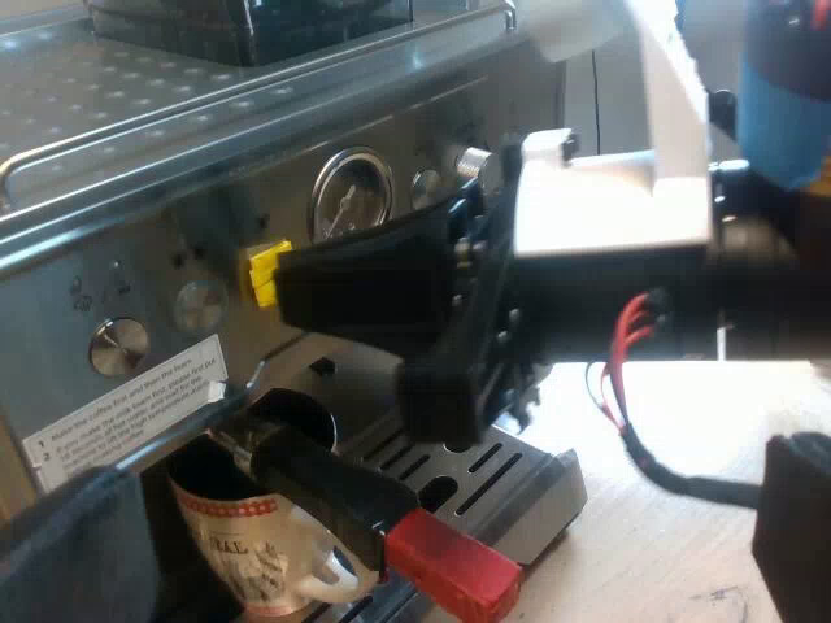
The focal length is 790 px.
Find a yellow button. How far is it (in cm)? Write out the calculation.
Pixel: (266, 270)
Endpoints: (257, 300), (273, 244)
Size in pixels = sqrt((273 - 257)**2 + (300 - 244)**2) = 58 px
True size ~ 2.0 cm
Distance = focal length * true size / size in pixels = 790 * 2.0 / 58 = 27.2 cm
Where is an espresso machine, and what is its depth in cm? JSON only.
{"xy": [156, 156], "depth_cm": 23.3}
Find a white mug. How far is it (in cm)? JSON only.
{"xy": [260, 552], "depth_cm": 37.1}
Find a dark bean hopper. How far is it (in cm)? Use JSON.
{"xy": [260, 26], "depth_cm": 30.4}
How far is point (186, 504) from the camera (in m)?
0.363
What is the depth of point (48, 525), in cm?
9.7
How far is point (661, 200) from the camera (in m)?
0.217
